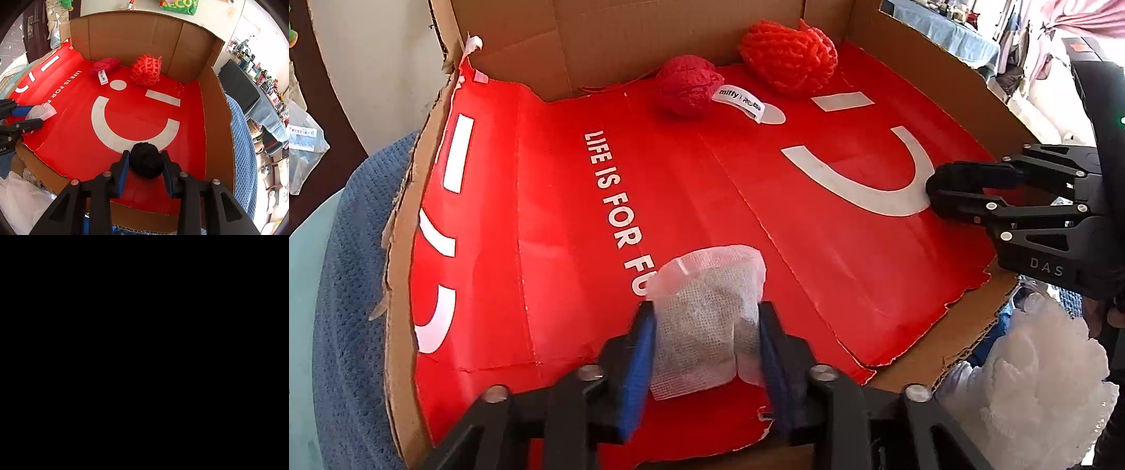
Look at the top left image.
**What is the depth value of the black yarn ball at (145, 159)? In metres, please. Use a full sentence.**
The camera is separated from the black yarn ball at (145, 159) by 0.100 m.

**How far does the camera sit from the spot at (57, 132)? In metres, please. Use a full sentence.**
From the viewpoint of this photo, the spot at (57, 132) is 0.122 m away.

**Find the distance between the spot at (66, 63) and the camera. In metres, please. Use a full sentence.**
The z-distance from the camera to the spot at (66, 63) is 0.194 m.

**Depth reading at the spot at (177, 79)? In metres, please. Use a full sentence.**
The photo places the spot at (177, 79) at a depth of 0.229 m.

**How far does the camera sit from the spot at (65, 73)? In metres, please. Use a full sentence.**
The distance between the lens and the spot at (65, 73) is 0.194 m.

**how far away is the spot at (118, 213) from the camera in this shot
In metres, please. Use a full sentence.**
The camera is separated from the spot at (118, 213) by 0.077 m.

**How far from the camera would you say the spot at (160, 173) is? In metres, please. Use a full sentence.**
Along the camera's viewing axis, the spot at (160, 173) is 0.103 m out.

